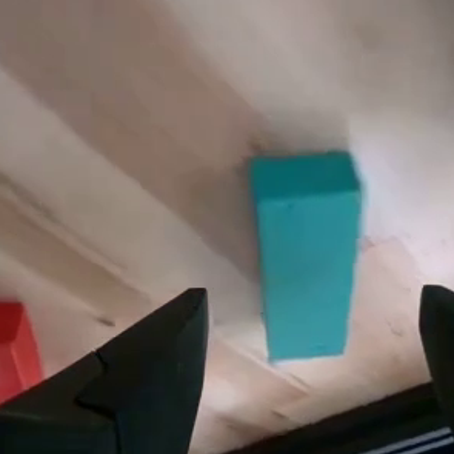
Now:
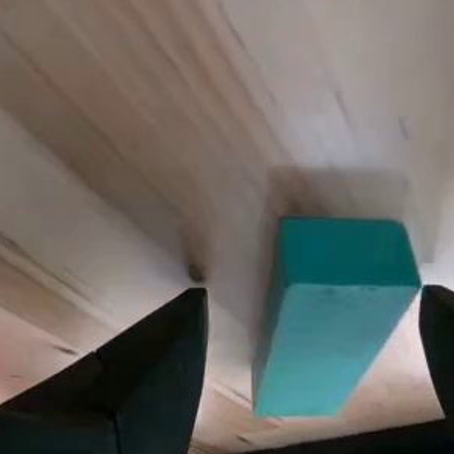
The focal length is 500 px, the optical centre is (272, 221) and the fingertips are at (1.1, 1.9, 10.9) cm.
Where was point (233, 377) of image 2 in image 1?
[248, 335]
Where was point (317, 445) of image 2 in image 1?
[350, 414]
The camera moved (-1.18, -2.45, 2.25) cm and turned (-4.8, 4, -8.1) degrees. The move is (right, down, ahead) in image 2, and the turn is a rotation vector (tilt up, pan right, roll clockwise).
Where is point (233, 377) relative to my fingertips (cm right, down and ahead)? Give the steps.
Same point in image 1: (248, 335)
Lens distortion: small
With the camera's turn undone = (248, 335) rotated by (4.8, -4, 8.1) degrees = (201, 285)
Parallax in y = 285 - 377 = -92 px
Pixels from centre = 285 - 221 = 64 px
Depth = (focal length * move down - pixels from centre * move ahead) / parallax = (500 * (-2.45) - 64 * 2.25) / (-92) = (-1225 - 144) / (-92) = -1369 / (-92) = 14.9 cm
Right of the camera = (x - centre x) * depth / focal length = (233 - 272) * 14.9 / 500 = -1.2 cm
Down from the camera = (y - centre y) * depth / focal length = (377 - 221) * 14.9 / 500 = 4.6 cm
From the fingertips = (right, down, depth) - fingertips = (-1.2, 4.6, 14.9) - (1.1, 1.9, 10.9) = (-2.3, 2.7, 4.0) cm
Would the fingertips close on that exact spot? no
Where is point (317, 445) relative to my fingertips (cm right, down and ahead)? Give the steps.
Same point in image 1: (350, 414)
Lens distortion: small
With the camera's turn undone = (350, 414) rotated by (4.8, -4, 8.1) degrees = (289, 373)
Parallax in y = 373 - 445 = -72 px
Pixels from centre = 373 - 221 = 152 px
Depth = (focal length * move down - pixels from centre * move ahead) / parallax = (500 * (-2.45) - 152 * 2.25) / (-72) = (-1225 - 342) / (-72) = -1567 / (-72) = 21.8 cm
Right of the camera = (x - centre x) * depth / focal length = (317 - 272) * 21.8 / 500 = 2.0 cm
Down from the camera = (y - centre y) * depth / focal length = (445 - 221) * 21.8 / 500 = 9.8 cm
From the fingertips = (right, down, depth) - fingertips = (2.0, 9.8, 21.8) - (1.1, 1.9, 10.9) = (0.9, 7.9, 10.9) cm
Would the fingertips close on that exact spot? no
